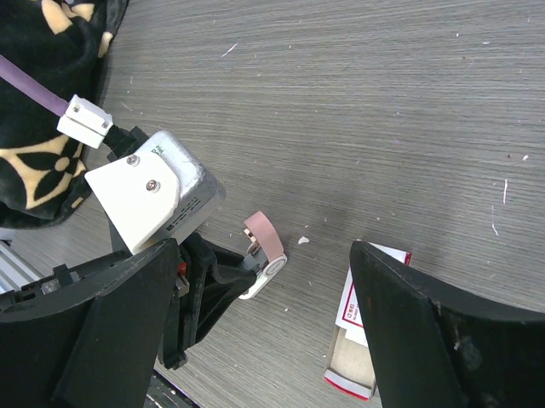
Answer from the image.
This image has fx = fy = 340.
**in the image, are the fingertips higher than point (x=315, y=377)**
Yes.

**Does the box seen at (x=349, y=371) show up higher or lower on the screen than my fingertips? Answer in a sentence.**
In the image, the box seen at (x=349, y=371) appears lower than the fingertips.

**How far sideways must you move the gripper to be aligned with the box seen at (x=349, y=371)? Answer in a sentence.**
Measured sideways from the fingers, the position of the box seen at (x=349, y=371) is 0.065 metres right.

